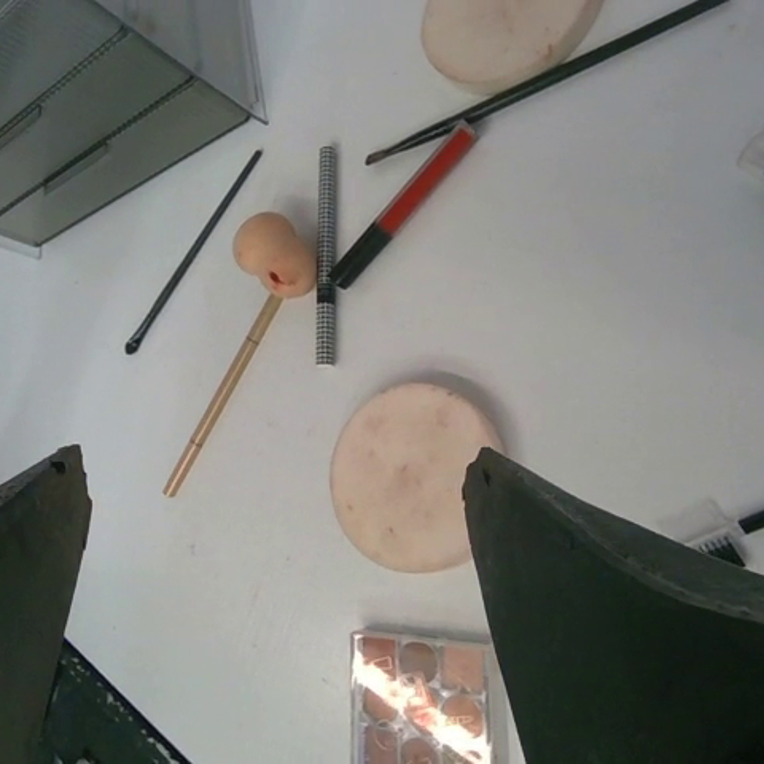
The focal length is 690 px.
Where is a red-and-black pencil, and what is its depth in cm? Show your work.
Position in the image: (444, 159)
Opposite edges: (335, 284), (470, 129)
Span in pixels = √((470 - 335)² + (284 - 129)²) = 206 px
Physical span ≈ 10.2 cm
Distance from the camera = focal length · physical span / span in pixels = 690 · 10.2 / 206 = 34.2 cm
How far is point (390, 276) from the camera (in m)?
0.362
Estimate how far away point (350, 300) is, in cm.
37.5
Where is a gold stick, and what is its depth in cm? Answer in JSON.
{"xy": [276, 301], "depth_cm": 40.5}
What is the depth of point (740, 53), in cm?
27.6
